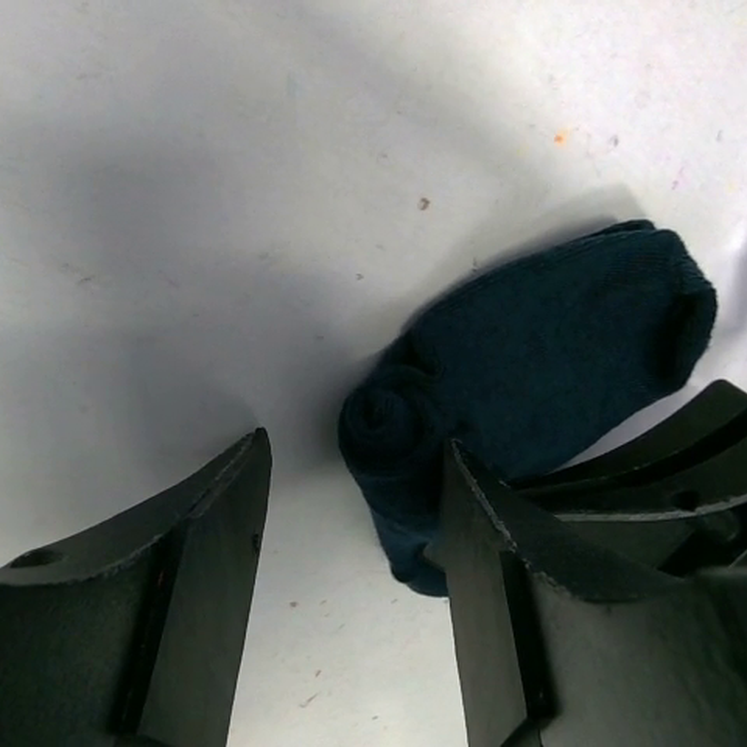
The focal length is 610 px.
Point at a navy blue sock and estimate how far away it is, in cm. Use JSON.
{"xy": [554, 346], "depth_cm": 17.9}
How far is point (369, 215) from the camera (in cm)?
13.9
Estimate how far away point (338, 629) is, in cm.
21.0
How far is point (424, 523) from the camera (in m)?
0.174
